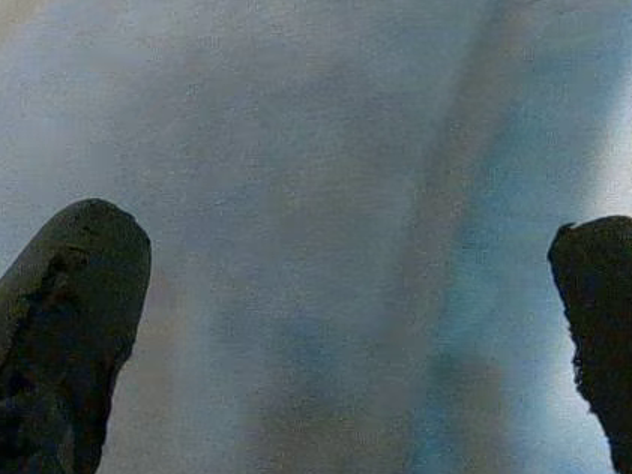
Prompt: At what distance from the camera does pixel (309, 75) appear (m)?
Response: around 0.157 m

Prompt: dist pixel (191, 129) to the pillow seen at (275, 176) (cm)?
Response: around 3.0 cm

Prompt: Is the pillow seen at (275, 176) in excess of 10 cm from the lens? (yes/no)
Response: yes

